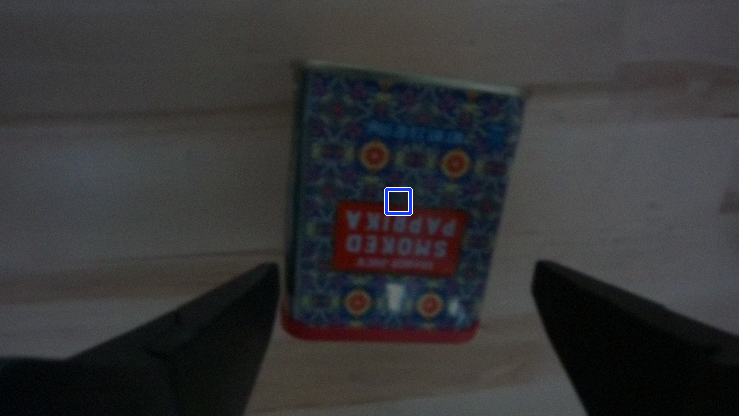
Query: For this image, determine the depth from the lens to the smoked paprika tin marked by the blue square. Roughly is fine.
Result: 111mm
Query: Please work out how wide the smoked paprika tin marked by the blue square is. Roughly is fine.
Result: 66mm
